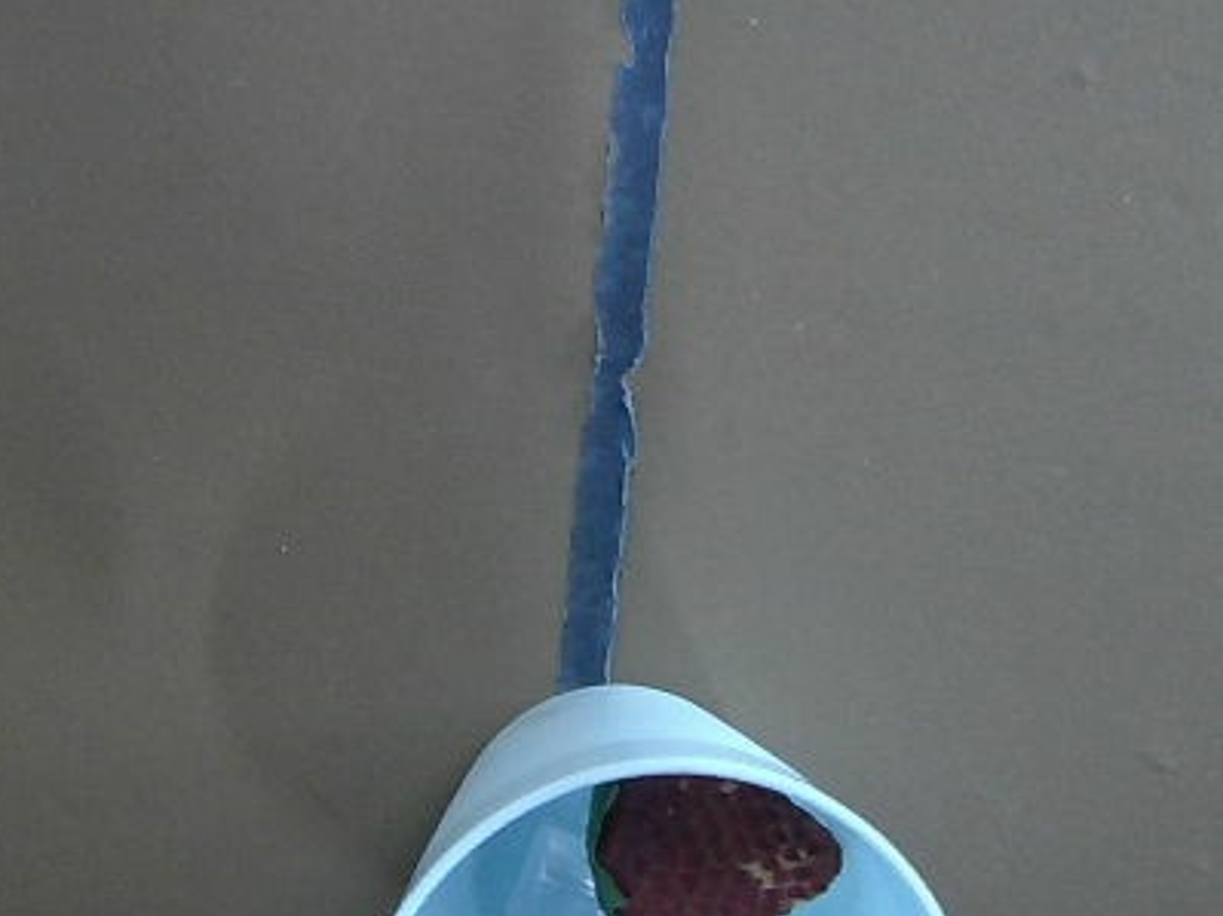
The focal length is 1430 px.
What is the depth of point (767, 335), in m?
0.254
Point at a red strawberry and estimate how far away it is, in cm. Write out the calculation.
Position in the image: (709, 865)
Opposite edges: (596, 866), (838, 866)
Span in the image = 838 − 596 = 242 px
Actual span ≈ 3.7 cm
Distance from the camera = focal length × actual span / span in the image = 1430 × 3.7 / 242 = 21.9 cm
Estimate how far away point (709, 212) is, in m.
0.252
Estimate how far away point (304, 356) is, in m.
0.249
